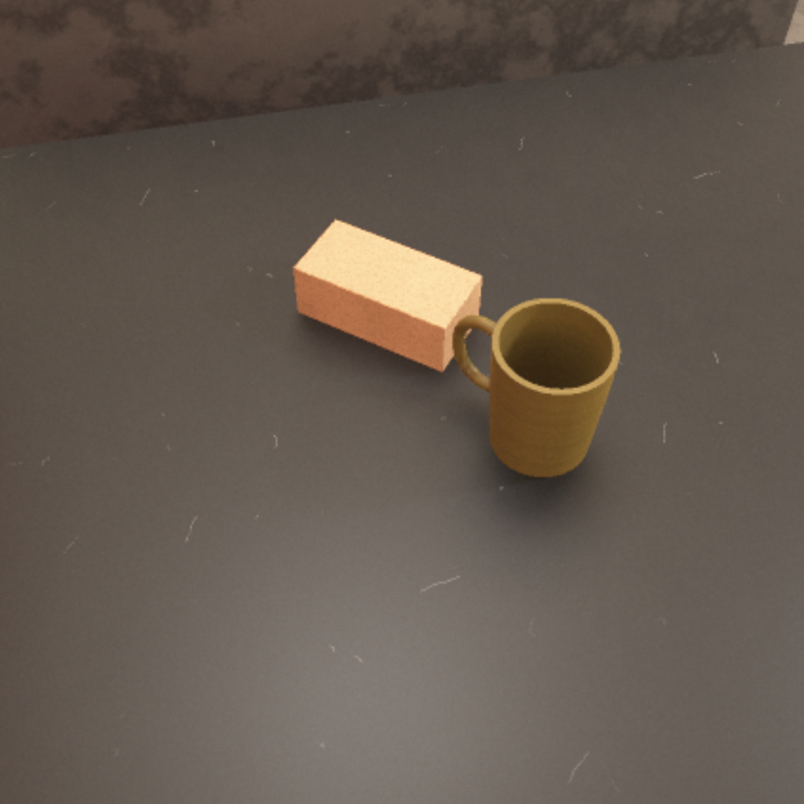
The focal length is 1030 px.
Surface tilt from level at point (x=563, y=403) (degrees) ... 89
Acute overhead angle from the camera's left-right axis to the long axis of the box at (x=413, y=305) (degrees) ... 29
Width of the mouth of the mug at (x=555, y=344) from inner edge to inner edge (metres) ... 0.08
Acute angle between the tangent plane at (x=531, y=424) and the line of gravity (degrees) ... 3
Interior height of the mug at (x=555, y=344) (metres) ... 0.10
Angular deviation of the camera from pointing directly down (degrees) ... 38
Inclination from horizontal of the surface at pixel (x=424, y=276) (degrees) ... 0
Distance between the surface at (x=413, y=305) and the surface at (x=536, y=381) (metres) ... 0.11
